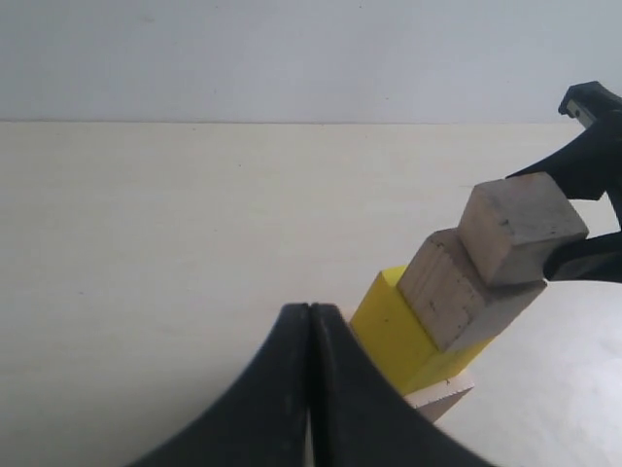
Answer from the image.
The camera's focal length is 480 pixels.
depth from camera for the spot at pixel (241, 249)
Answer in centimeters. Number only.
47.3

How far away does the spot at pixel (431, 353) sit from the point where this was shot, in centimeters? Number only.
27.6

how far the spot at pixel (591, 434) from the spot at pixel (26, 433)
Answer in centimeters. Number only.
45.0

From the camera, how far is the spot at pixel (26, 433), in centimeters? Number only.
31.4

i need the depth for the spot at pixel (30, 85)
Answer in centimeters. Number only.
49.9

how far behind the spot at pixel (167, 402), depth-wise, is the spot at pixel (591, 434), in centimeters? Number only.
7.3

